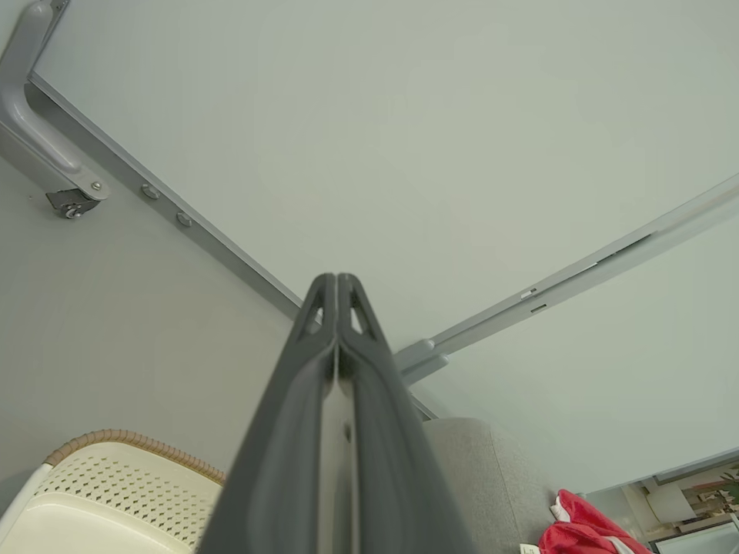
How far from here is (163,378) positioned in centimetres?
53.7

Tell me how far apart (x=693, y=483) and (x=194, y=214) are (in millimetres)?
5225

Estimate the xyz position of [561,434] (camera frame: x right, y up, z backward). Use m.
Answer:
(0.541, -0.445, -1.133)

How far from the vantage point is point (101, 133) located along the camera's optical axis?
579 millimetres

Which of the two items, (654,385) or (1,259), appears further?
(654,385)

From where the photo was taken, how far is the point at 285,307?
84.4 centimetres

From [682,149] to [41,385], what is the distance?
986 mm

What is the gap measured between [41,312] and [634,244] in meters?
0.988

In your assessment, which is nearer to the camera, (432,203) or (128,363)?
(128,363)

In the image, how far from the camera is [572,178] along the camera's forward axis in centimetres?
67.0

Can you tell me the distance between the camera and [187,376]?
0.573 m

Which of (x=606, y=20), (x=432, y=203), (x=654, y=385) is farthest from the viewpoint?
(x=654, y=385)

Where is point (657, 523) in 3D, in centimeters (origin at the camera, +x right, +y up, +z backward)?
(269.6, -231.2, -373.5)

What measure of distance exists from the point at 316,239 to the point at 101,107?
428 mm

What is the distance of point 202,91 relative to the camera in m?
0.549

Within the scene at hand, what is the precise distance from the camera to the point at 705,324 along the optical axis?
0.877 metres

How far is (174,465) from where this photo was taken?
0.359 m

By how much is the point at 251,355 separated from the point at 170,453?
36.2 cm

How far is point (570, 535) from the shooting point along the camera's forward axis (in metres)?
0.529

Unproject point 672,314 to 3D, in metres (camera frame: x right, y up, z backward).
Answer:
(0.640, -0.079, -0.858)

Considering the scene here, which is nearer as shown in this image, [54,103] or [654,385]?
[54,103]

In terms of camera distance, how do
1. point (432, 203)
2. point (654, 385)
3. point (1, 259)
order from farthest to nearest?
point (654, 385) → point (432, 203) → point (1, 259)

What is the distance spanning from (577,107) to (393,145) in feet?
0.921
